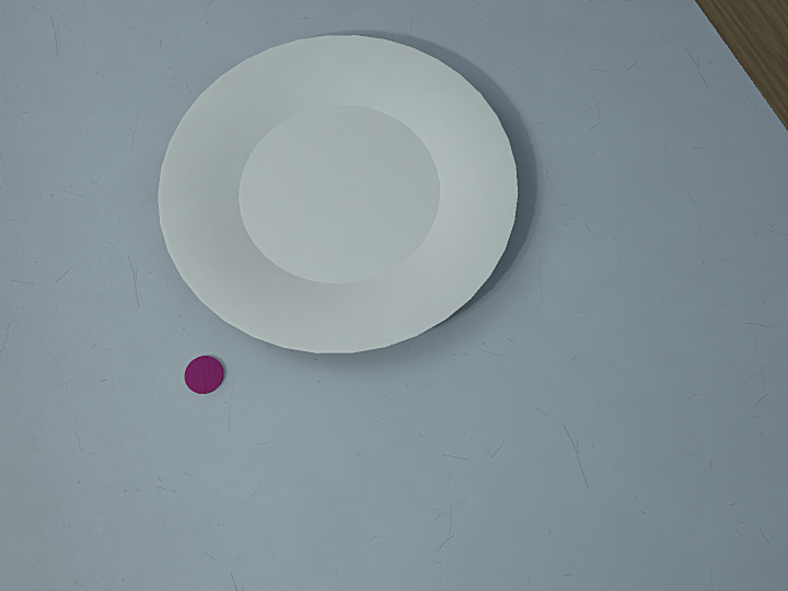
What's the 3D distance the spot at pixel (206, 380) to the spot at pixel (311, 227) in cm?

12.1 centimeters

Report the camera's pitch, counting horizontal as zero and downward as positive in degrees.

70 deg

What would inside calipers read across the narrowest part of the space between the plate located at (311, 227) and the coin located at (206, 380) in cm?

2.6 centimeters

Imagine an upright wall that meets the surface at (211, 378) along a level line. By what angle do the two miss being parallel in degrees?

90 deg

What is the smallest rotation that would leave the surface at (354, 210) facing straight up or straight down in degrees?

0 deg

